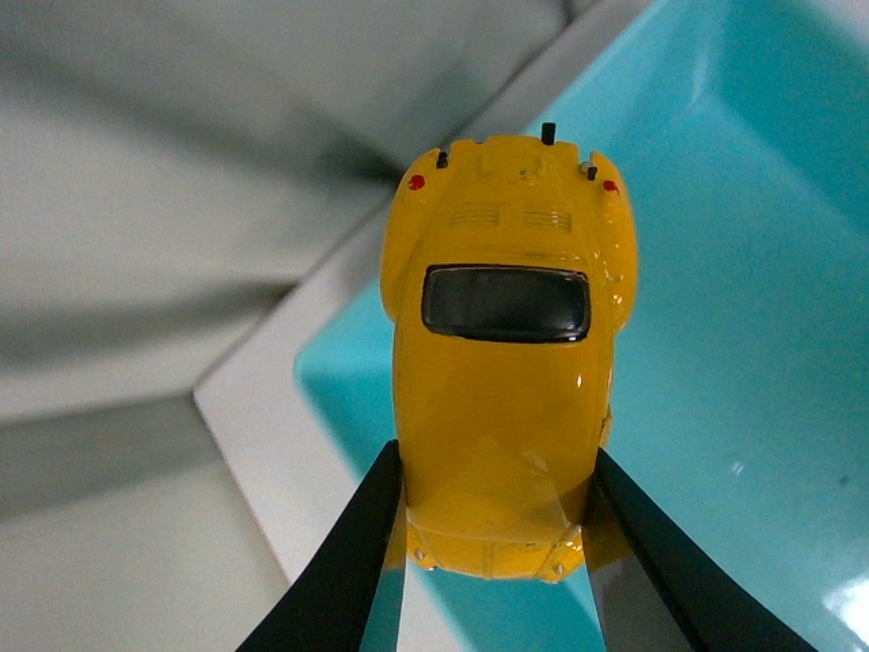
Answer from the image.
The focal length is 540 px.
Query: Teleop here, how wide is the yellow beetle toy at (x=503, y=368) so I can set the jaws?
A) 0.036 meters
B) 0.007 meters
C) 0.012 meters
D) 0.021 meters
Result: A) 0.036 meters
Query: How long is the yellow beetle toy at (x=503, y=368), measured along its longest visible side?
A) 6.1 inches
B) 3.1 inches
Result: B) 3.1 inches
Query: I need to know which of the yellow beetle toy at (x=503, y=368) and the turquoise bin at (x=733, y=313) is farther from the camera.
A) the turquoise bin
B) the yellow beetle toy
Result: A) the turquoise bin
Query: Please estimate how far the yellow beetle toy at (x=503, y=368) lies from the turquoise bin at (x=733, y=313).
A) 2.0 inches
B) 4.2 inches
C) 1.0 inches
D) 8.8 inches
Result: D) 8.8 inches
